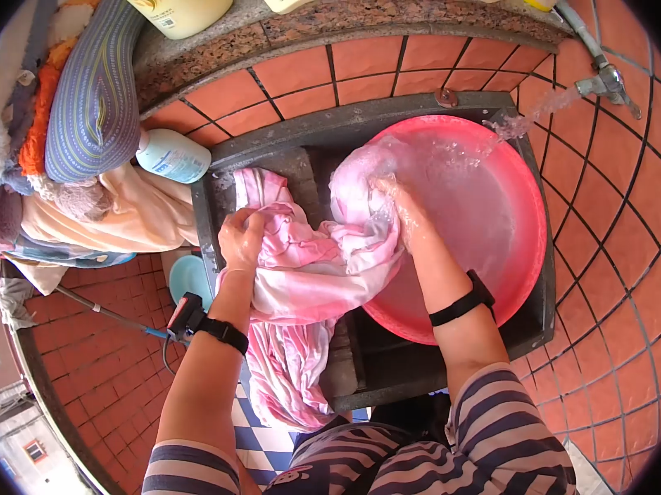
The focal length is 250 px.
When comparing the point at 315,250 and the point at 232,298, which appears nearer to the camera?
the point at 232,298

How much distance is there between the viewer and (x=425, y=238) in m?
0.34

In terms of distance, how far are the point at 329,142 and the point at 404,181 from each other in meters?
0.18

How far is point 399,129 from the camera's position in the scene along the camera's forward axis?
42.0 cm

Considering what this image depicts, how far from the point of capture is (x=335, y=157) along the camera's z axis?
0.52 m

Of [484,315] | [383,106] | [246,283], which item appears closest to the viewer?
[484,315]

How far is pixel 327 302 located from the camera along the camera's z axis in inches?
13.72

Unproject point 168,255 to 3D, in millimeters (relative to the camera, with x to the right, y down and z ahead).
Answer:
(-938, 47, 1257)

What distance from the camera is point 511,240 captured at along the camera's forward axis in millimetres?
468

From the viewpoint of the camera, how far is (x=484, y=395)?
19.5 centimetres

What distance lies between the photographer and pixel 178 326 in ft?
0.89

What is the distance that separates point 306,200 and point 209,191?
19.2 cm

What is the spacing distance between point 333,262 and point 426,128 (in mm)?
306

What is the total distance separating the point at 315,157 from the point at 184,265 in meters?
0.96

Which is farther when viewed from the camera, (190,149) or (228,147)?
(228,147)

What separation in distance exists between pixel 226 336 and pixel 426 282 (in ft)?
0.93

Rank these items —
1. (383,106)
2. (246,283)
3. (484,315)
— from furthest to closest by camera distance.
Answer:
(383,106), (246,283), (484,315)

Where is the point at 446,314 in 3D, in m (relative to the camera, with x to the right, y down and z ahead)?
(0.156, 0.090, 0.306)

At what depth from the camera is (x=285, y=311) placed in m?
0.33

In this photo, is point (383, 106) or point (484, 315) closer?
point (484, 315)

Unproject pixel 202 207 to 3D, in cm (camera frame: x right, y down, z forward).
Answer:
(-24.3, -7.7, 43.5)

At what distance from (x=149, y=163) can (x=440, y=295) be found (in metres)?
0.47

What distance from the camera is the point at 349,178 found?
1.236ft
